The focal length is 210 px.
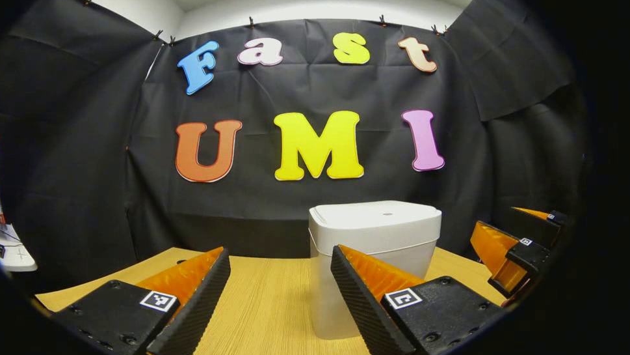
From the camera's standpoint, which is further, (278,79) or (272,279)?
(278,79)

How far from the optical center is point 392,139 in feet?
2.445

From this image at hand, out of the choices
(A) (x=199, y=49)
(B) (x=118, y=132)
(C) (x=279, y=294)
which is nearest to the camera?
(C) (x=279, y=294)

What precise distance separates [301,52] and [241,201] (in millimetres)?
728

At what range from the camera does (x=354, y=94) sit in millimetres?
740

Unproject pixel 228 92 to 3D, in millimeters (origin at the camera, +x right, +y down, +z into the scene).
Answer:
(-332, -378, 702)

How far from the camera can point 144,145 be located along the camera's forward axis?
611 mm

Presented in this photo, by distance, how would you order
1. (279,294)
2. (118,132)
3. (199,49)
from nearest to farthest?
(279,294), (118,132), (199,49)

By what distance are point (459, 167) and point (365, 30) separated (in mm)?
841

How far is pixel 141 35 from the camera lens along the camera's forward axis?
433 millimetres

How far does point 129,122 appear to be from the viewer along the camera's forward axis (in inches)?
21.56

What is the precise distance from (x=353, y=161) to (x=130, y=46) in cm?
106.5

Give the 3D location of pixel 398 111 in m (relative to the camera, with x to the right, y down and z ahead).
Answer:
(0.343, -0.287, 0.750)

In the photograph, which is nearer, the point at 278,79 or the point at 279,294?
the point at 279,294

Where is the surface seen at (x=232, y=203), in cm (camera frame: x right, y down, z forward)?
(-29.0, 10.9, 69.3)

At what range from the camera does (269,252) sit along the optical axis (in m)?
0.665

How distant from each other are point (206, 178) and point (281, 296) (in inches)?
22.01

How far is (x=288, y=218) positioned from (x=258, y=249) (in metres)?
0.166

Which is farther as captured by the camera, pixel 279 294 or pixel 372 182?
pixel 372 182

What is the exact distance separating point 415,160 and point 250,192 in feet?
2.096

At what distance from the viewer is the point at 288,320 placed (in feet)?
0.864

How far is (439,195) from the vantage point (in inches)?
30.27

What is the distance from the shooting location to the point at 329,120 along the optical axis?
722 millimetres
